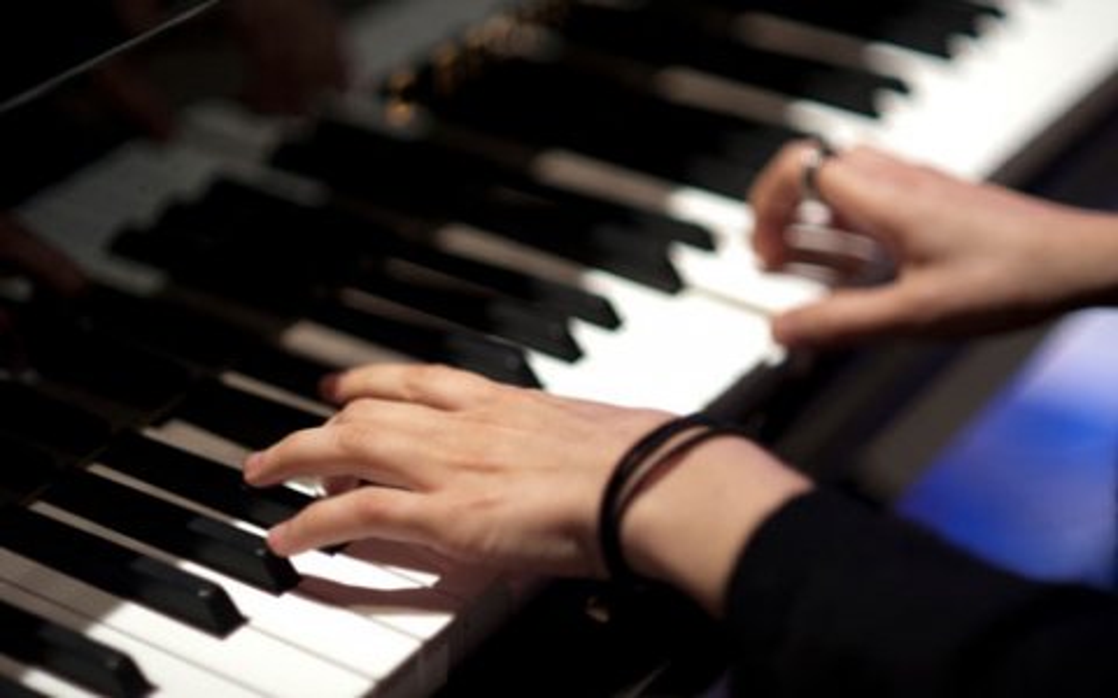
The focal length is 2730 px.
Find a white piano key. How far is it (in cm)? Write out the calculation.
Position in the image: (336, 575)
Endpoints: (89, 468), (448, 622)
Size in the image = sqrt((448 - 89)^2 + (622 - 468)^2) = 391 px
Physical size: about 12.9 cm
Distance from the camera = focal length * physical size / size in the image = 2730 * 12.9 / 391 = 90.1 cm
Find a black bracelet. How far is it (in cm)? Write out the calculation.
Position in the image: (639, 475)
Endpoints: (602, 557), (690, 415)
Size in the image = sqrt((690 - 602)^2 + (557 - 415)^2) = 167 px
Physical size: about 5.4 cm
Distance from the camera = focal length * physical size / size in the image = 2730 * 5.4 / 167 = 88.3 cm
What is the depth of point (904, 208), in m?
1.039
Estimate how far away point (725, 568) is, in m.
0.865
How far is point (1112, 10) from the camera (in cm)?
126.0
